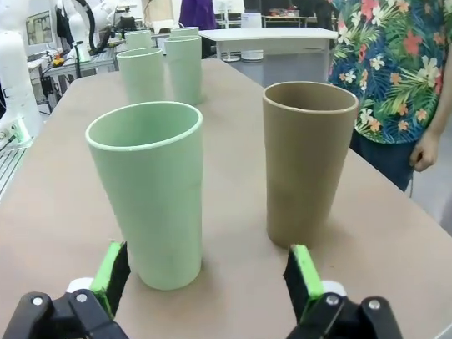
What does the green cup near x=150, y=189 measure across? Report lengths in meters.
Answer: 0.073 meters
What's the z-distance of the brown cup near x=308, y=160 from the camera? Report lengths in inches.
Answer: 9.3 inches
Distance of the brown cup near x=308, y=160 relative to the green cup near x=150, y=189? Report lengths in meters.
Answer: 0.133 meters
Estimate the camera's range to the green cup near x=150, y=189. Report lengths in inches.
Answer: 7.9 inches
